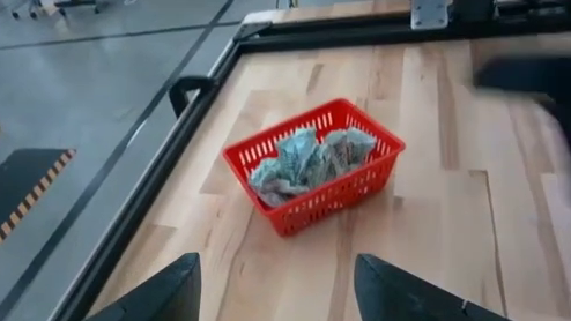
Q: you're the gripper. is the red basket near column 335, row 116 less than 70 cm from your fingertips? True or false?
A: True
